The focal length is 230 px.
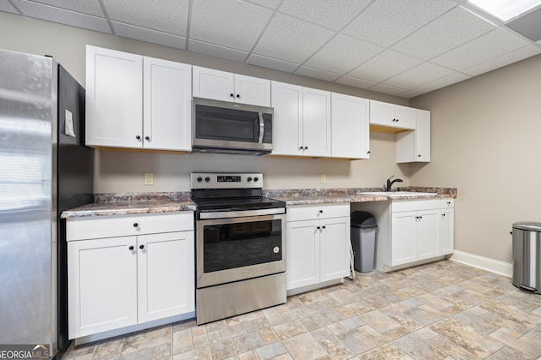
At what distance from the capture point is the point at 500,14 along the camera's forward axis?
74.7 inches

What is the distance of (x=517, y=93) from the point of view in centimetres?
266

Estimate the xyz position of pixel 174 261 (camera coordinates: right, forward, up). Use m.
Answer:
(-0.75, 1.77, -0.64)

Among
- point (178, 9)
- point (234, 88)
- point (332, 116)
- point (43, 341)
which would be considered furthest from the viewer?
point (332, 116)

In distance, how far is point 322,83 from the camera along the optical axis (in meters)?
3.19

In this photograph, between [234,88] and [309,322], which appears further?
[234,88]

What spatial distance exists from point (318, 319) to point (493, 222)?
2689 millimetres

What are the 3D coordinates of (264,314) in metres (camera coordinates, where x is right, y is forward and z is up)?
(-0.05, 1.98, -1.17)

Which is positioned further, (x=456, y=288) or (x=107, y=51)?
(x=456, y=288)

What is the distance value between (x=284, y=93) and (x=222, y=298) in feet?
6.91

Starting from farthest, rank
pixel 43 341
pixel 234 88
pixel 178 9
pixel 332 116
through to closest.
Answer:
pixel 332 116, pixel 234 88, pixel 178 9, pixel 43 341

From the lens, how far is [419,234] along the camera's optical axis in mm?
2950

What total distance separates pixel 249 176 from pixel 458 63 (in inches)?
110

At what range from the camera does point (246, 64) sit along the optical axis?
2723mm

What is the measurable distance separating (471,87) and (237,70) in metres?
3.14

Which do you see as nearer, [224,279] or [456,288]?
[224,279]

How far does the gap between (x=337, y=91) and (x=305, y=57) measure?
90 centimetres

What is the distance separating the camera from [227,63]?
8.62ft

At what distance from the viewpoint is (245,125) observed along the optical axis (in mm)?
2232

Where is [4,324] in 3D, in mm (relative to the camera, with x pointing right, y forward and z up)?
(-1565, 1333, -852)

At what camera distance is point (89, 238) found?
155cm

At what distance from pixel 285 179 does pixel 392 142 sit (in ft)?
6.74

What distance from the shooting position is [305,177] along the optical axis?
120 inches
